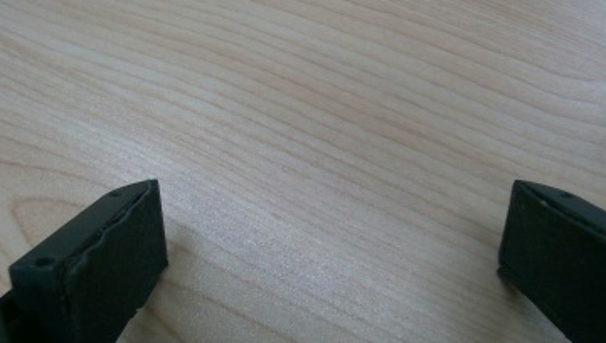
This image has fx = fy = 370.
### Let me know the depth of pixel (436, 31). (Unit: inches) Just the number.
5.4

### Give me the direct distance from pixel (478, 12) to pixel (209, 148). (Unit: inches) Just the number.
4.5

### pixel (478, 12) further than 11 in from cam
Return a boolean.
false

